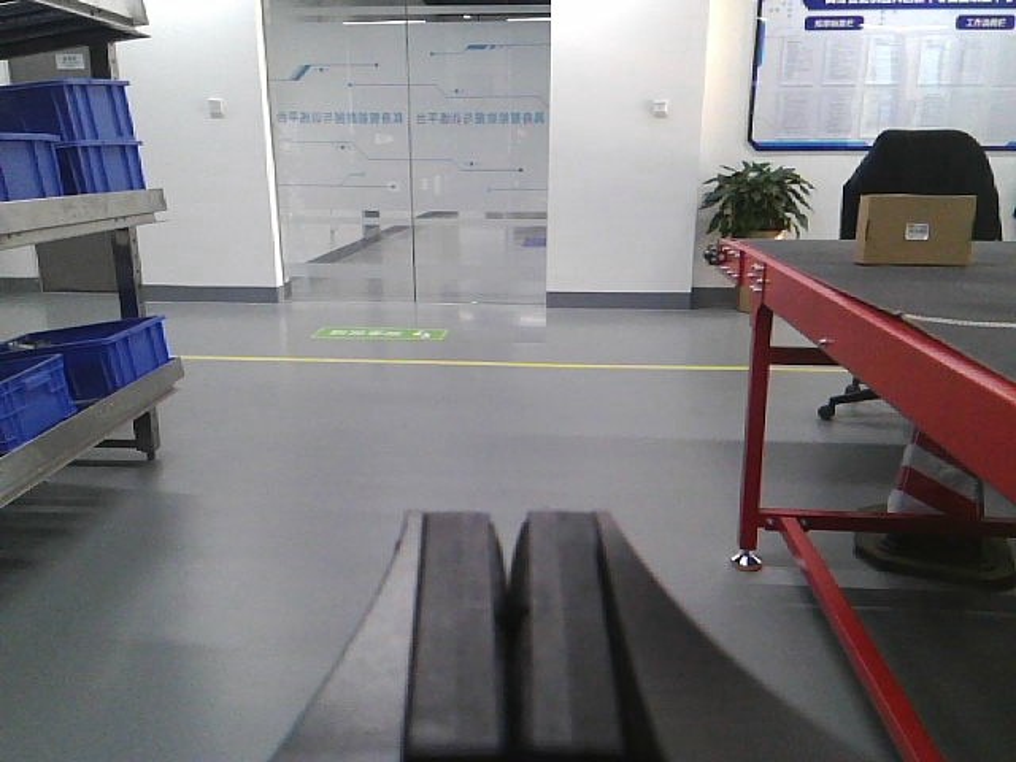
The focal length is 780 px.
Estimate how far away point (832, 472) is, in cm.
250.2
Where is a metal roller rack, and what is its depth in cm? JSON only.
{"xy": [34, 24], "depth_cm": 203.0}
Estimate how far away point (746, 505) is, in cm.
191.6
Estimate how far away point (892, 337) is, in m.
1.110
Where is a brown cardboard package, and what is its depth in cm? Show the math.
Pixel: (905, 229)
Endpoints: (858, 228), (971, 231)
Size in the image = √((971 - 858)² + (231 - 228)²) = 113 px
True size ≈ 24.1 cm
Distance from the camera = focal length × true size / size in the image = 780 × 24.1 / 113 = 166.4 cm
